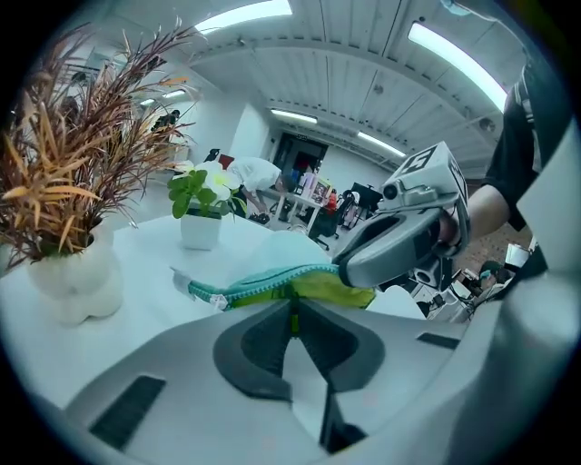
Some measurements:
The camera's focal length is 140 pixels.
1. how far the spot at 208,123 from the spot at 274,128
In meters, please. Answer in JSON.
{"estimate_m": 1.93}
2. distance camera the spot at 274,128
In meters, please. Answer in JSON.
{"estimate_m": 3.55}
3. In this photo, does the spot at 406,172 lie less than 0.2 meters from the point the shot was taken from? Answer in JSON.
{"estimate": true}
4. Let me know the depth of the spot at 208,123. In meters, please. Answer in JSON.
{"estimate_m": 2.40}
